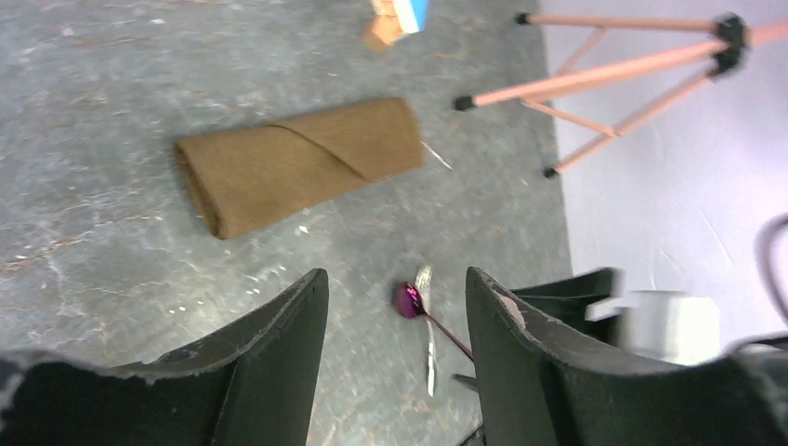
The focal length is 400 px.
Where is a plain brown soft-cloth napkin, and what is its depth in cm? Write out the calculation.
Pixel: (261, 172)
Edge pixels: (292, 119), (309, 206)
Size in pixels = √((309 − 292)² + (206 − 119)²) = 89 px
Real size ≈ 7.9 cm
Distance = focal length × real size / size in pixels = 400 × 7.9 / 89 = 35.5 cm
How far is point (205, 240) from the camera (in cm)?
32.5
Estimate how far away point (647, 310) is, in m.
0.22
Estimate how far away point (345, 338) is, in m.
0.42
